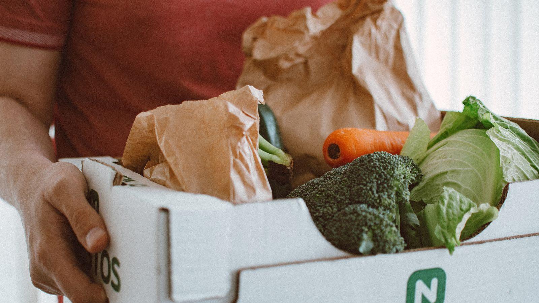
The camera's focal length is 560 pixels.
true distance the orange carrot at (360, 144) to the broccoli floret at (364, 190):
24.7 cm
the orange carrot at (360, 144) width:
3.8 cm
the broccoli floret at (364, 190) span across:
11.8 cm
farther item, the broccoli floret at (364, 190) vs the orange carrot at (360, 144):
the orange carrot
